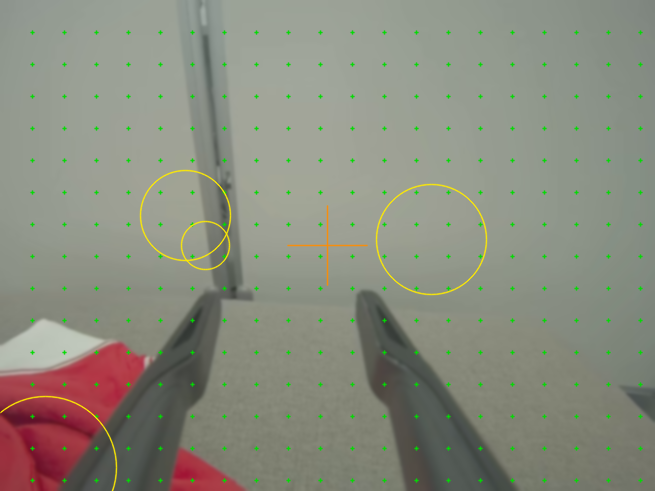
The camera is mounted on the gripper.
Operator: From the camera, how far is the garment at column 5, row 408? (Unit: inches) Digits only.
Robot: 8.4
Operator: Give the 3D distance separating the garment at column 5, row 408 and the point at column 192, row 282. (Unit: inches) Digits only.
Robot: 21.9
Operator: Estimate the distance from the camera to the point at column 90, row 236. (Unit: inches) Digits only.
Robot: 28.9
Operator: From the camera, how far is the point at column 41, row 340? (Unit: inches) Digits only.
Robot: 13.2
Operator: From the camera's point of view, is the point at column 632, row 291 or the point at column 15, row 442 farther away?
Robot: point at column 632, row 291
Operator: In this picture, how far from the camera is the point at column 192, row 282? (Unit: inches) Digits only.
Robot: 30.1
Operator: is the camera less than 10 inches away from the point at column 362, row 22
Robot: no
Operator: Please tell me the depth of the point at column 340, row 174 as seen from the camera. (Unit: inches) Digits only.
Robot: 26.3
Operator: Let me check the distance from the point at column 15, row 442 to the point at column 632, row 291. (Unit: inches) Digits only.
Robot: 37.7
